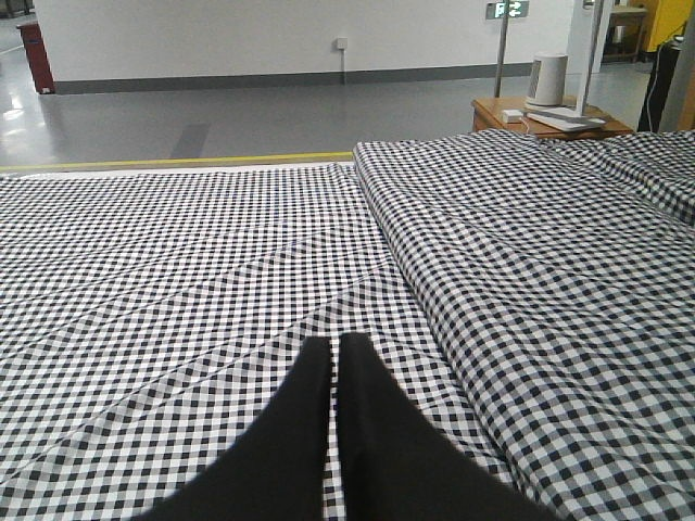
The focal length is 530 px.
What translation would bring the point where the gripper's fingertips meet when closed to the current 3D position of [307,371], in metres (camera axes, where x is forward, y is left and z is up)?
(-0.023, 0.006, 0.006)

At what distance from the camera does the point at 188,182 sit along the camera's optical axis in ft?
4.685

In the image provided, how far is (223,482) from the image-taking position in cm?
6.5

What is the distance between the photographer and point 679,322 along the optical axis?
68.1 centimetres

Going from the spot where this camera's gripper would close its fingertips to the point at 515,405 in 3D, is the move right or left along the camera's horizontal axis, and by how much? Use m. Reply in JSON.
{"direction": "right", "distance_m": 0.200}

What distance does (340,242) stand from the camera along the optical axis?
1101 millimetres

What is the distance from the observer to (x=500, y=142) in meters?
1.364

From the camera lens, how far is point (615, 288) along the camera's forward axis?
2.517 ft

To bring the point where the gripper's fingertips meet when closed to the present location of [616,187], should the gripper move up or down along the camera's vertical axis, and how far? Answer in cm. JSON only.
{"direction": "up", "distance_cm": 13.5}

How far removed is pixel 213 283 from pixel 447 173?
1.934 feet

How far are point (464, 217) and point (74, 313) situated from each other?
0.716 meters

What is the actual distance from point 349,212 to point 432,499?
3.856 feet

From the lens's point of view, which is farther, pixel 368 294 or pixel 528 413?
pixel 368 294

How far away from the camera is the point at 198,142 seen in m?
3.416

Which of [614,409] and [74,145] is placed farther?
[74,145]

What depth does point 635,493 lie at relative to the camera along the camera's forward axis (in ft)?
1.610

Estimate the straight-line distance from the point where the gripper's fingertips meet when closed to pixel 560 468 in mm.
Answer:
501

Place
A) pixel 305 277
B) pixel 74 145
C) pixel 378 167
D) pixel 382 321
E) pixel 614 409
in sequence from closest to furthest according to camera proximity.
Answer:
pixel 614 409
pixel 382 321
pixel 305 277
pixel 378 167
pixel 74 145

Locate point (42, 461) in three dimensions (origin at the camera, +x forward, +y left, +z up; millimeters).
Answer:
(629, 345, -261)

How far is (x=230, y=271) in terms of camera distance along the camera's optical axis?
39.76 inches

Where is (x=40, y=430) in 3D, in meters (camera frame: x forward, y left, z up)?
(0.678, 0.375, -0.242)

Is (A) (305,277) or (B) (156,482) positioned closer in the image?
(B) (156,482)

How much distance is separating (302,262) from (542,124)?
1132 mm

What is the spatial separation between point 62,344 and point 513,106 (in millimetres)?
1696

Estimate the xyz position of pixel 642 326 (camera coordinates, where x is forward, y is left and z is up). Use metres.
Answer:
(0.682, -0.384, -0.111)

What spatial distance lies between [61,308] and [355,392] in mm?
960

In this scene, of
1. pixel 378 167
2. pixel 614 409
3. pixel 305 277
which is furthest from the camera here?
pixel 378 167
